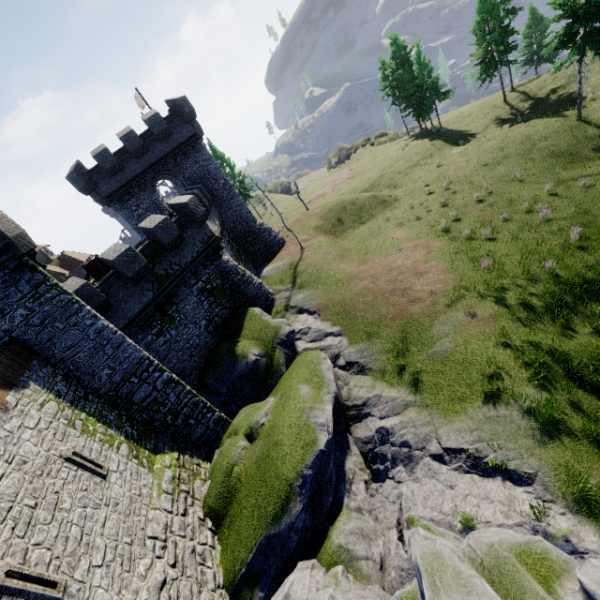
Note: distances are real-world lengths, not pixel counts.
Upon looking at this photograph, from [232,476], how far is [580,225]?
76.9 feet

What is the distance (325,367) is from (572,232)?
16437mm

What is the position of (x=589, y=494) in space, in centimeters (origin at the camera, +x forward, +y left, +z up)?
(773, -745, -501)

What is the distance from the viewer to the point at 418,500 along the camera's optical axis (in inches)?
396

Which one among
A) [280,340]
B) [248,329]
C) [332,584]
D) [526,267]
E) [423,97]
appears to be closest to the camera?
[332,584]

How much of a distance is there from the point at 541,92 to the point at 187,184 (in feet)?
142

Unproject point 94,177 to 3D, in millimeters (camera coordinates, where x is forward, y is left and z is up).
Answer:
(24688, 16934, 10068)

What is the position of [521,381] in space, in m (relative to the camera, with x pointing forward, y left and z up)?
(10.65, -7.87, -2.88)

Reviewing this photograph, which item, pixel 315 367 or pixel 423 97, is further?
pixel 423 97

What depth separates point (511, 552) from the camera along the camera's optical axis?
5.07 m

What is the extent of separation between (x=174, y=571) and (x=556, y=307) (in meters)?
17.7

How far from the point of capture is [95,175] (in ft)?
81.0

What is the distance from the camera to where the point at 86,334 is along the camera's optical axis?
12.2 m

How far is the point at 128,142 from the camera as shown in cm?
2445

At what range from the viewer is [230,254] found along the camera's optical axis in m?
25.9

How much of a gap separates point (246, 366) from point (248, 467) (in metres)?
7.12

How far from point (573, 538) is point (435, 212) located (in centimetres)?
2206

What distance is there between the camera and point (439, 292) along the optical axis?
52.3 feet

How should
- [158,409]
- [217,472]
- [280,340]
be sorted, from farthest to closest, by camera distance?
[280,340], [158,409], [217,472]

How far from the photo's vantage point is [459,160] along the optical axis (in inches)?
1182

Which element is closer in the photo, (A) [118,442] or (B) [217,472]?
(A) [118,442]

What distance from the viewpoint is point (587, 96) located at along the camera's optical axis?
30266mm
